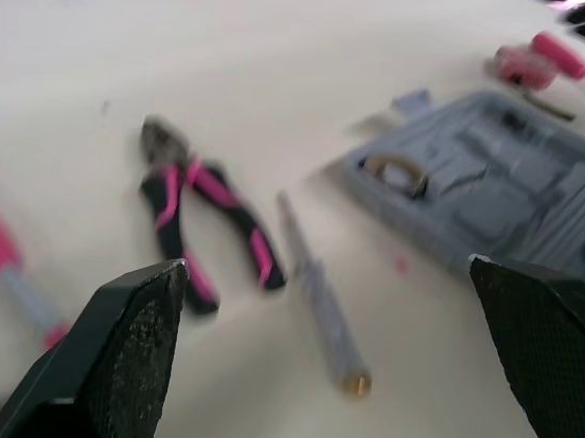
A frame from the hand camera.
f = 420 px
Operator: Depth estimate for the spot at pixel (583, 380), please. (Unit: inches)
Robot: 2.5 in
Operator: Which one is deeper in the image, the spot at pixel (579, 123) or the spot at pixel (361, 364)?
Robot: the spot at pixel (579, 123)
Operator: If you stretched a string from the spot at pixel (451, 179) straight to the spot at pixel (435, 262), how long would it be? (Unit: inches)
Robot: 2.8 in
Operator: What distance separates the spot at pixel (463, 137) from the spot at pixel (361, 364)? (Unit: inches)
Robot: 8.2 in
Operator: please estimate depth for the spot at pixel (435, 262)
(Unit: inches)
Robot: 8.8 in
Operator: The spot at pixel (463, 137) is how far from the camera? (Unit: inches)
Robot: 12.3 in
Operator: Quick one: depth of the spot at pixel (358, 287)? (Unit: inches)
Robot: 8.0 in
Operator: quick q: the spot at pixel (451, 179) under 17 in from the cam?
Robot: yes
